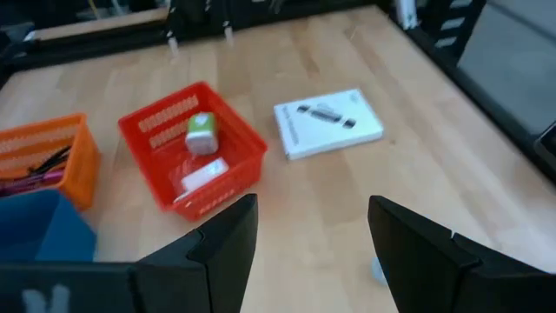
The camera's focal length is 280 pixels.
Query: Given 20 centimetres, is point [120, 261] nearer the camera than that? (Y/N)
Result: N
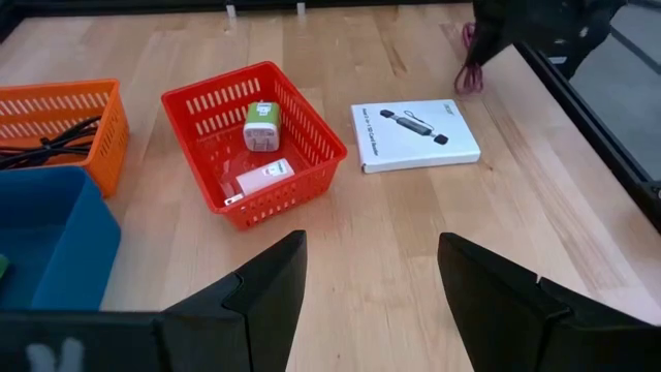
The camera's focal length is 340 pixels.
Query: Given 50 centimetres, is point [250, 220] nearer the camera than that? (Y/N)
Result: Y
